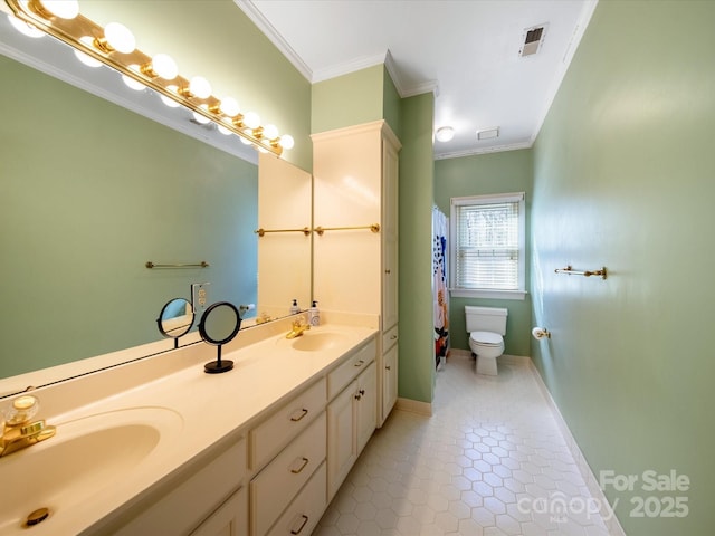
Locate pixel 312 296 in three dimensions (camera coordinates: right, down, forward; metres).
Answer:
(-0.34, 0.21, 2.06)

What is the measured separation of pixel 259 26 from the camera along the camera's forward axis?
163 centimetres

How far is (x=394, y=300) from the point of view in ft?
7.21

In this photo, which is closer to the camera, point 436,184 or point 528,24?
point 528,24

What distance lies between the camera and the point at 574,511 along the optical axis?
54.7 inches

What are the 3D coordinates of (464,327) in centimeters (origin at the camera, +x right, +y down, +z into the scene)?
(136, 76, 348)

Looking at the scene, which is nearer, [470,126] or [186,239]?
[186,239]

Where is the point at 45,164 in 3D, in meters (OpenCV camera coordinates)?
(-0.93, -0.31, 0.81)

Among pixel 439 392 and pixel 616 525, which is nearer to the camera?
pixel 616 525

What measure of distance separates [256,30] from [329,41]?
45 cm

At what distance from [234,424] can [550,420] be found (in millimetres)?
2462

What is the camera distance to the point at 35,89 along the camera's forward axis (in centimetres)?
80

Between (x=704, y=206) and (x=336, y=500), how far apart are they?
1901mm

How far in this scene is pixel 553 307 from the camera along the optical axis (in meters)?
2.27

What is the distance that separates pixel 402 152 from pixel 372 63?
659 millimetres

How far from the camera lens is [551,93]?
7.34ft

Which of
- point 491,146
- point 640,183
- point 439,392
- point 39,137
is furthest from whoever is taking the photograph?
point 491,146

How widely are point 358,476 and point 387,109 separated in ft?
7.90

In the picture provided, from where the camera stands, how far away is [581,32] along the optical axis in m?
1.63

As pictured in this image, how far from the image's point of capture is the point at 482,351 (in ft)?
9.62

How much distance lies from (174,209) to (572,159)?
2.33m

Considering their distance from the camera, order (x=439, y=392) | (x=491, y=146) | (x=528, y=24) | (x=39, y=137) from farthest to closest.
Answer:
(x=491, y=146), (x=439, y=392), (x=528, y=24), (x=39, y=137)

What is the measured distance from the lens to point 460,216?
3.53 meters
